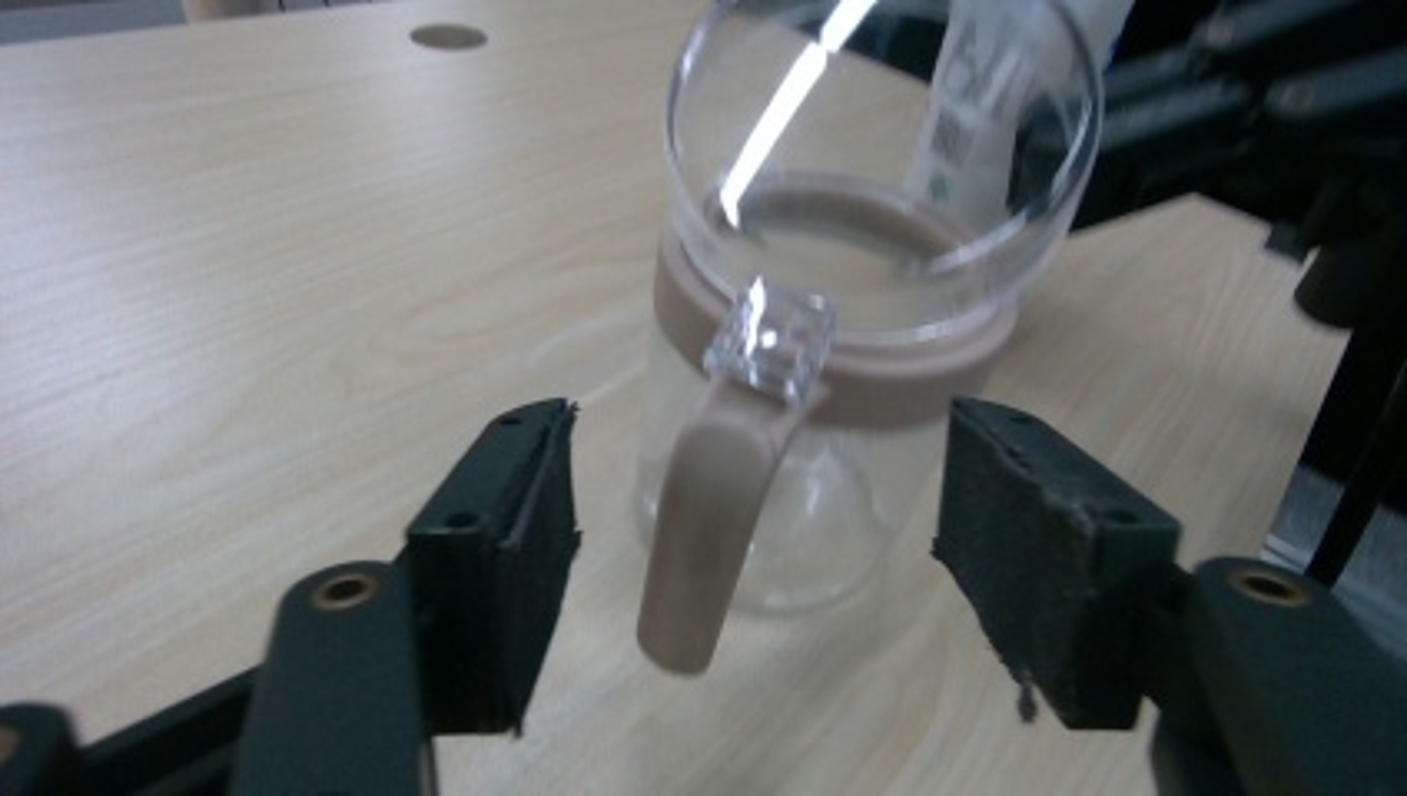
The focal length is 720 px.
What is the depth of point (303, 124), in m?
0.362
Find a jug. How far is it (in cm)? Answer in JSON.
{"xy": [834, 349], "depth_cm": 13.3}
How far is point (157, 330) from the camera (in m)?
0.244
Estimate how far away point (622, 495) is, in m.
0.221
